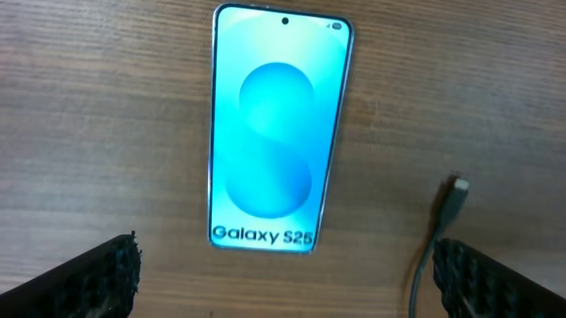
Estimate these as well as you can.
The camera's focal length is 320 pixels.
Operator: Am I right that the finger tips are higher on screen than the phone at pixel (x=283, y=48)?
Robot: no
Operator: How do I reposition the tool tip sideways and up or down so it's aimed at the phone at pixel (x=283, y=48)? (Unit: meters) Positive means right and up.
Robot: (-0.005, 0.044)
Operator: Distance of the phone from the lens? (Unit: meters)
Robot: 0.162
